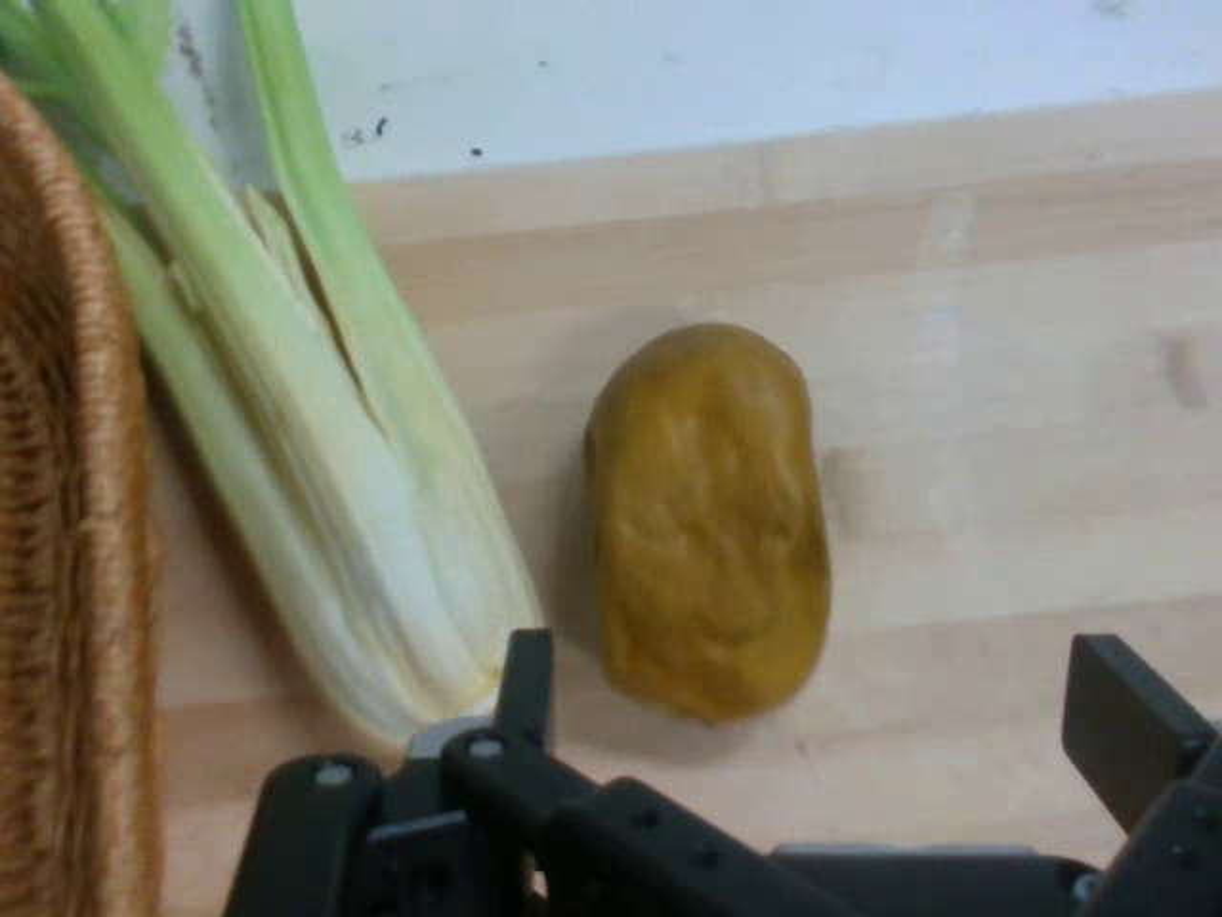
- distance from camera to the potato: 251 mm
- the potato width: 51 mm
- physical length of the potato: 93 mm
